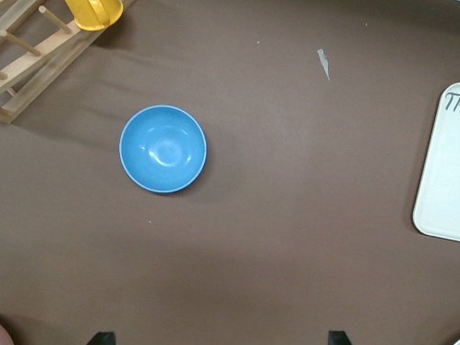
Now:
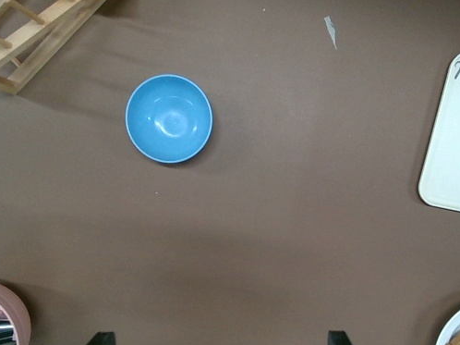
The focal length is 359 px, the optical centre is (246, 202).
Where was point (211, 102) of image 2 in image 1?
[205, 131]
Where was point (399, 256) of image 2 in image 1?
[395, 286]
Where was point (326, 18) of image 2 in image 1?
[319, 51]
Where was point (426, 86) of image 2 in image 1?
[418, 116]
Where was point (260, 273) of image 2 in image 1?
[255, 303]
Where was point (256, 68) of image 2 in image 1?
[250, 99]
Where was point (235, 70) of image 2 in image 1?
[229, 101]
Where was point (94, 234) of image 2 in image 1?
[86, 264]
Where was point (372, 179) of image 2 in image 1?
[367, 208]
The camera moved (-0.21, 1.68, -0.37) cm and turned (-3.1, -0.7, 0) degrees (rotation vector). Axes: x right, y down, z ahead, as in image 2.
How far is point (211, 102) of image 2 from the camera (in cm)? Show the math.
Same point in image 1: (205, 131)
Lens distortion: small
With the camera's turn undone = (205, 131) rotated by (3.1, 0.7, 0) degrees = (209, 111)
Disparity in y = 111 - 102 = 9 px, too small to triangulate
Depth by eye: about 59.7 cm
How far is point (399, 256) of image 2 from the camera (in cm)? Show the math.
Same point in image 1: (395, 286)
Lens distortion: small
With the camera's turn undone = (395, 286) rotated by (3.1, 0.7, 0) degrees = (398, 266)
Disparity in y = 266 - 256 = 10 px
Pixels from centre = 266 - 202 = 64 px
Depth = (focal length * move down - pixels from centre * move ahead) / disparity = (359 * 1.68 - 64 * (-0.37)) / 10 = (603.12 - (-23.68)) / 10 = 626.8 / 10 = 62.7 cm
